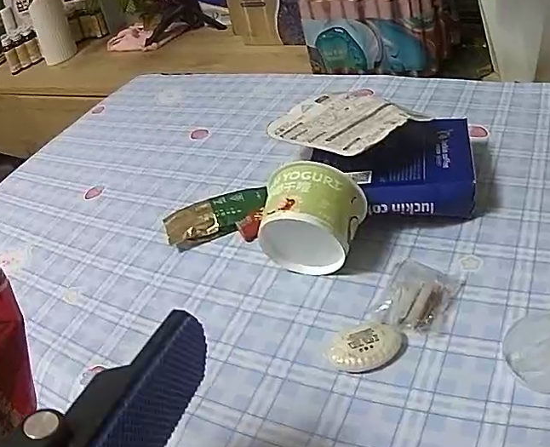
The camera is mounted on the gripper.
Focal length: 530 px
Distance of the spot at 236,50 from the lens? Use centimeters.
Its depth is about 101.9 centimeters.

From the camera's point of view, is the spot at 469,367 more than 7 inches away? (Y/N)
Y.

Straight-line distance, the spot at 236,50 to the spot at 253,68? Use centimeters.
approx 12.4 centimeters

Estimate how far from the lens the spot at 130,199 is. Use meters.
The camera is 0.599 meters from the spot at 130,199.

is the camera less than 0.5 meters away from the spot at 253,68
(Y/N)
N.

